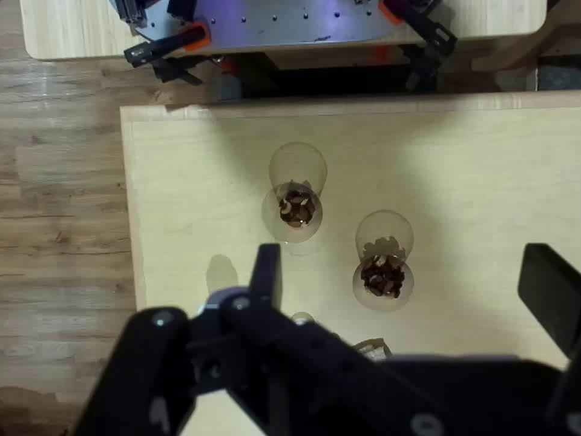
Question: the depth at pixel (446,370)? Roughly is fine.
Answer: Somewhere near 9 centimetres.

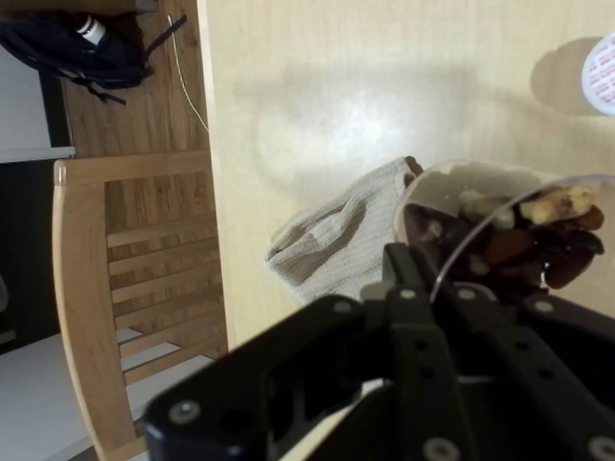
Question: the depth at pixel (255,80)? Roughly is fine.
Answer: Somewhere near 52 centimetres.

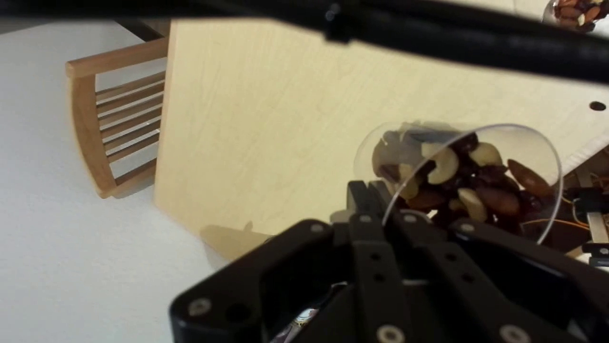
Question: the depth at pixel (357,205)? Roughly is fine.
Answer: Somewhere near 14 centimetres.

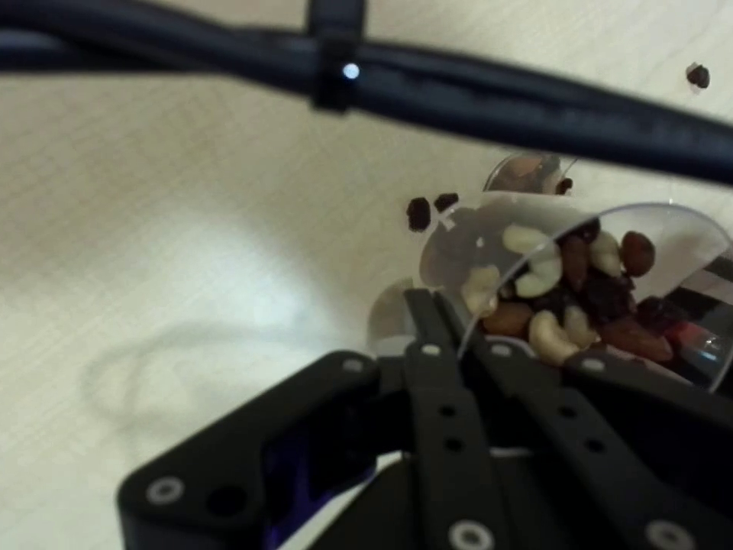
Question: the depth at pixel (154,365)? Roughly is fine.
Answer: Somewhere near 29 centimetres.

